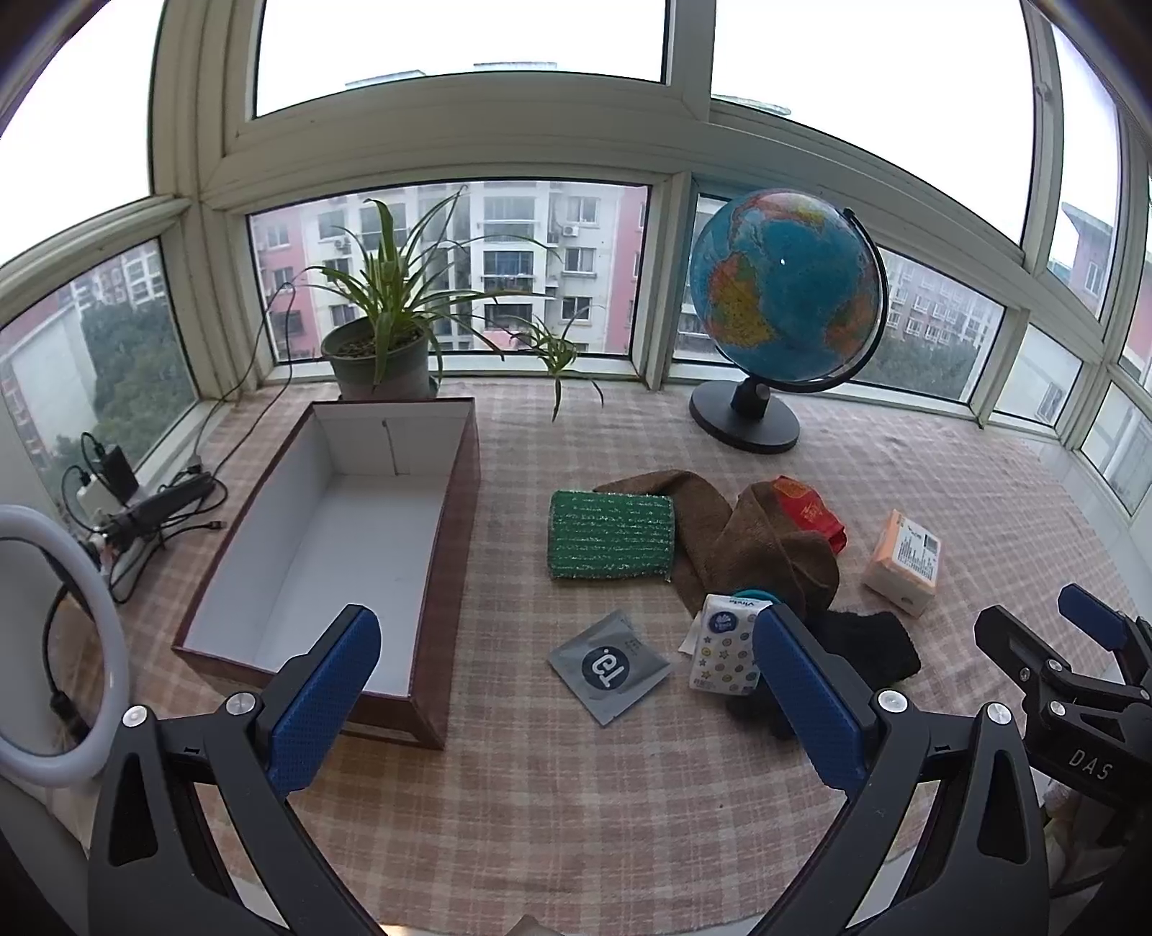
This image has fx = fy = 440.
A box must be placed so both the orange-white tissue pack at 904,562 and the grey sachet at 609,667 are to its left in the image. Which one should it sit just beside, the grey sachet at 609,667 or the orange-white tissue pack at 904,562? The orange-white tissue pack
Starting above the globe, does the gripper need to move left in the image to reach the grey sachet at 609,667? Yes
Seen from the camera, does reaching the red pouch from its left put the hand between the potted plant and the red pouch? Yes
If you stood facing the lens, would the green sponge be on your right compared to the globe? Yes
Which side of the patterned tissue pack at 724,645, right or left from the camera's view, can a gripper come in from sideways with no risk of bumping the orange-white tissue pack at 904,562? Left
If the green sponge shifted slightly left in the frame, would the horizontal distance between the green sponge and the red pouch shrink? No
